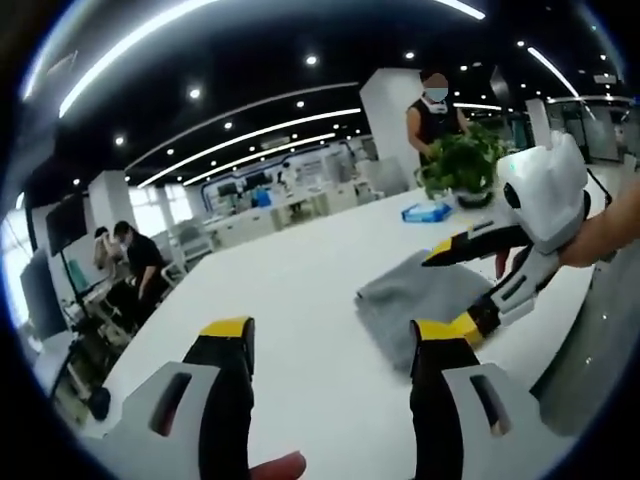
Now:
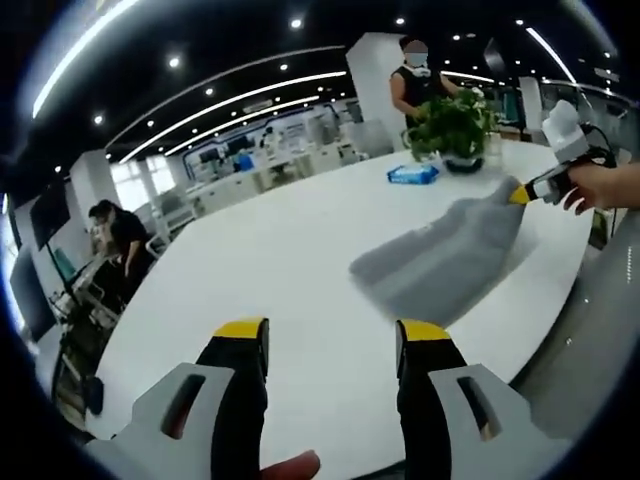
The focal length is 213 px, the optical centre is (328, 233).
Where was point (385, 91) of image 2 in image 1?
[401, 127]
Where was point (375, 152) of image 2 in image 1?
[390, 191]
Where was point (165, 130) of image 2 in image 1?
[185, 160]
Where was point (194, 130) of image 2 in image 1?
[213, 162]
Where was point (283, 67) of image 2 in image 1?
[299, 104]
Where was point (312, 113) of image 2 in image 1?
[328, 150]
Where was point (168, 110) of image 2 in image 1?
[188, 140]
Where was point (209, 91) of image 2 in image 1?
[228, 125]
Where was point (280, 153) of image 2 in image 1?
[297, 190]
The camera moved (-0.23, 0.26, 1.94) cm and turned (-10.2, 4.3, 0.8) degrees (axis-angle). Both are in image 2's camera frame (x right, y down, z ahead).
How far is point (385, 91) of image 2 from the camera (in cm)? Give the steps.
Same point in image 1: (401, 127)
Lens distortion: too large to triangulate
Depth ≈ 282.6 cm
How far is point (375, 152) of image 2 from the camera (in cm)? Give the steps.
Same point in image 1: (390, 191)
Lens distortion: small
Without the rotation = (390, 191) rotated by (10.2, -4.3, -0.8) degrees = (375, 150)
Shift in y = 150 − 152 = -2 px, too small to triangulate
Depth ≈ 243.3 cm
